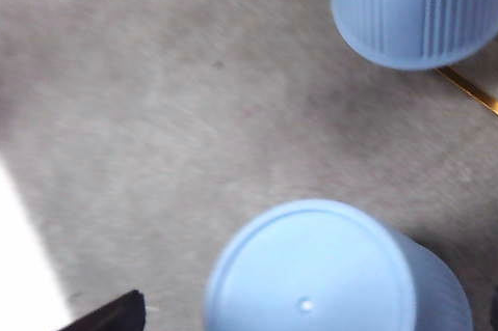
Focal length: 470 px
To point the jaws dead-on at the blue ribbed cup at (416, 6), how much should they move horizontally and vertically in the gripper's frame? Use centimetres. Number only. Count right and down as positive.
3.5, -7.3
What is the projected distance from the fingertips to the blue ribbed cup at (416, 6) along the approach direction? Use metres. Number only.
0.080
